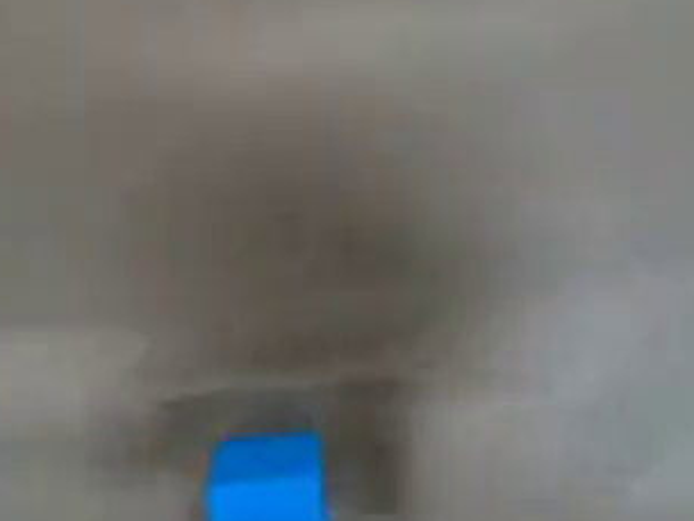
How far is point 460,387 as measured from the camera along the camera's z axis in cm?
16.6

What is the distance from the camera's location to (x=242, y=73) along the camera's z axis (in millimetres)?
153

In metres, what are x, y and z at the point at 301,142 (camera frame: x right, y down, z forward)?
(-0.008, -0.021, 0.156)

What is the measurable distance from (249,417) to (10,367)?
0.046 metres

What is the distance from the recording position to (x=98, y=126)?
0.504 feet

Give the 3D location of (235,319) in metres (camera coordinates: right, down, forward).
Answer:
(-0.021, 0.011, 0.162)

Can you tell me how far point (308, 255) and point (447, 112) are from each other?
3.5 centimetres

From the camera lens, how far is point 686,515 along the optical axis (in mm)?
174

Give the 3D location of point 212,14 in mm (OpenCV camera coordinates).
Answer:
(-23, -43, 151)

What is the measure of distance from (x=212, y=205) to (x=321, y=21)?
0.123 feet

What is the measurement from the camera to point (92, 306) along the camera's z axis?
15.9 cm

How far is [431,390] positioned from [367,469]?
0.064 feet

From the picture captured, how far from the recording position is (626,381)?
0.168 meters

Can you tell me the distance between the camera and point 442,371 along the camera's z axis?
0.543ft

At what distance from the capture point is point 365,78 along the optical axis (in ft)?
0.508

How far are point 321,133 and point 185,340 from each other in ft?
0.149

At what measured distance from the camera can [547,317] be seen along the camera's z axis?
0.541 feet

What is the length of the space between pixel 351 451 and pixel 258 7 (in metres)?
0.083
